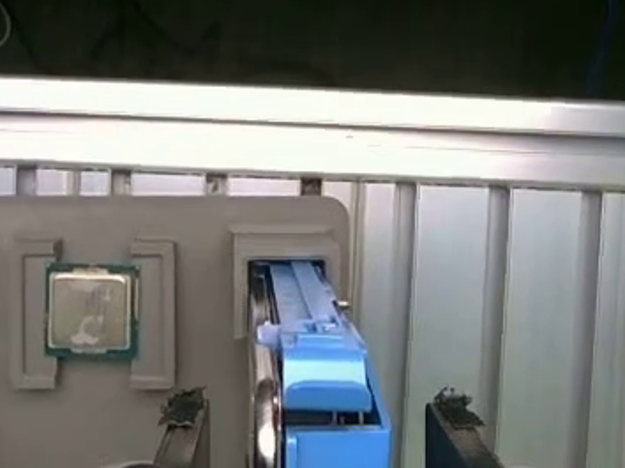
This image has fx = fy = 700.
Width across the processor chip @ column 90, row 301, please. Report lengths in cm. 3.4 centimetres
Distance of the processor chip @ column 90, row 301 from the lens? Report lengths in cm. 27.2 centimetres
